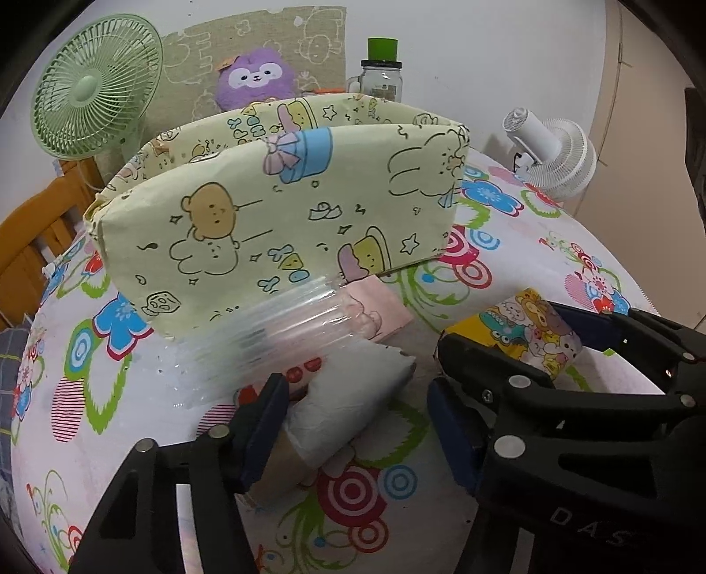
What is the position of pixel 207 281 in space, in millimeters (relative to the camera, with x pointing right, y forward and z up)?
(-69, 112, 12)

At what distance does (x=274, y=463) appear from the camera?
0.089 m

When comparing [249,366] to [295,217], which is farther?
[249,366]

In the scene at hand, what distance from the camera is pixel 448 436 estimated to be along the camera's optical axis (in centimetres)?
8.1

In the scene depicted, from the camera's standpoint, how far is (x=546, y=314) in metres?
0.124

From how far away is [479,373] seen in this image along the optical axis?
0.088 meters

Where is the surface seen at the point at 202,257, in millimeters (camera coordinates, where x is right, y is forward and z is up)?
(-65, 101, 22)

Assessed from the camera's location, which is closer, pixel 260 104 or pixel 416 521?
pixel 416 521

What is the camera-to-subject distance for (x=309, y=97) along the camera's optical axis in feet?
0.604

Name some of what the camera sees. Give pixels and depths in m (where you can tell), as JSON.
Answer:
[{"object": "clear plastic wrapper", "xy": [283, 327]}, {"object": "green fan", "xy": [95, 95]}, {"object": "pink packet", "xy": [380, 309], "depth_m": 0.150}, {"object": "purple plush toy", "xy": [256, 80]}]

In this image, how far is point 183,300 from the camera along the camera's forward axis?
0.113 m

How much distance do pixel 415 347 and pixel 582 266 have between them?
0.674ft

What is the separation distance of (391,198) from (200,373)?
0.139 m

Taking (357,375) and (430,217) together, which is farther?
(430,217)

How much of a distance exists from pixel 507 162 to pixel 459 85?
0.348 metres

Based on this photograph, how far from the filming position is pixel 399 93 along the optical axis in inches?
14.29

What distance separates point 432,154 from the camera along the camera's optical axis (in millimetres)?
115

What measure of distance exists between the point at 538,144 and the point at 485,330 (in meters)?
0.695
